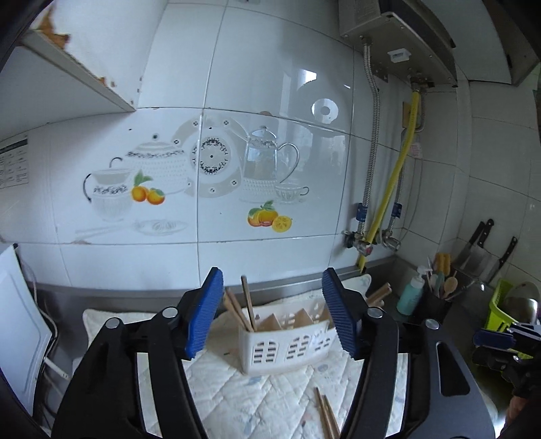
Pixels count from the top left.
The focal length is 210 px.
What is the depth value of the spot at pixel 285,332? Approximately 11.6 in.
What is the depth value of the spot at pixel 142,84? Approximately 9.9 in.
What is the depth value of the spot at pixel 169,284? Approximately 15.1 in.
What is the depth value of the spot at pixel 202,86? Approximately 11.7 in.
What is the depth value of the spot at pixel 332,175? Approximately 17.9 in.
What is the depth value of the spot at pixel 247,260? Approximately 17.2 in.
